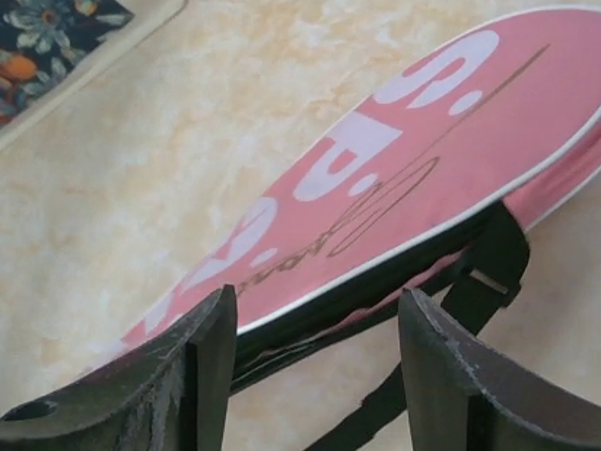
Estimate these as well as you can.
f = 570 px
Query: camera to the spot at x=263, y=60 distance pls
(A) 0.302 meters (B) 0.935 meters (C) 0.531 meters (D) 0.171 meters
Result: (C)
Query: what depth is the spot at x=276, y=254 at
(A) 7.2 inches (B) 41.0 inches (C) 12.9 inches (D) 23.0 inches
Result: (C)
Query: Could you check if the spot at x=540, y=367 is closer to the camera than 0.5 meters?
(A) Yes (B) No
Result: (A)
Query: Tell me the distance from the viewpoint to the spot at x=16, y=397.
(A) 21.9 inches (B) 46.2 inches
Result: (A)
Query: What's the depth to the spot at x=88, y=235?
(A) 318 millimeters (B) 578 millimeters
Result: (B)
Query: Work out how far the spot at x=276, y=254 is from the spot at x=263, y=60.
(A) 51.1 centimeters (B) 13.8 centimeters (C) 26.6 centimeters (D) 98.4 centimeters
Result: (C)
